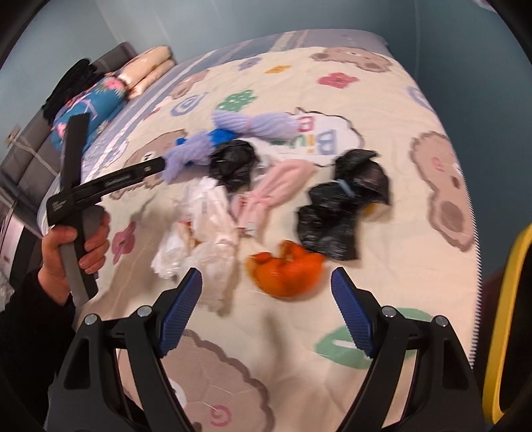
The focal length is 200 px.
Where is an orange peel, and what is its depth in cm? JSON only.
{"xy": [286, 272], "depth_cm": 15.7}
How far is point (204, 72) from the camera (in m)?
0.605
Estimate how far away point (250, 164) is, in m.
0.250
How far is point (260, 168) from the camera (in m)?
0.236
